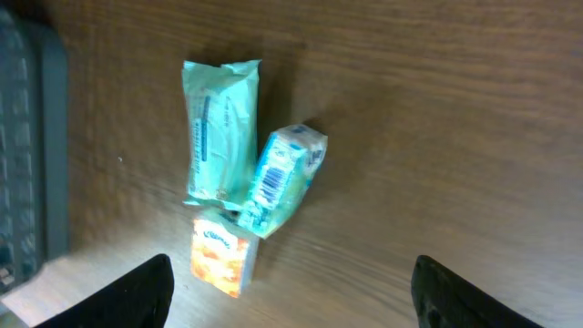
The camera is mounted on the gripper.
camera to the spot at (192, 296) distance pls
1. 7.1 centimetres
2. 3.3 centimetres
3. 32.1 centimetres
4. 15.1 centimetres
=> 3. 32.1 centimetres
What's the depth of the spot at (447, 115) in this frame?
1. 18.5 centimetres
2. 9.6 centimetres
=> 1. 18.5 centimetres
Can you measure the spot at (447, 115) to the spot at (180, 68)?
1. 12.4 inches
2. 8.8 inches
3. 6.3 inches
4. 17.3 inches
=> 2. 8.8 inches
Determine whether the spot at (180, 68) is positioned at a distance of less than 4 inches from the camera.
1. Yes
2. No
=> 2. No
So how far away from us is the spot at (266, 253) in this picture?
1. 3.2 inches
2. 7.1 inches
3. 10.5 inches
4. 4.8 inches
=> 3. 10.5 inches
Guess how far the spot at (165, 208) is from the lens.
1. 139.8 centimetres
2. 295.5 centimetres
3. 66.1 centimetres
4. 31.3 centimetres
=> 4. 31.3 centimetres
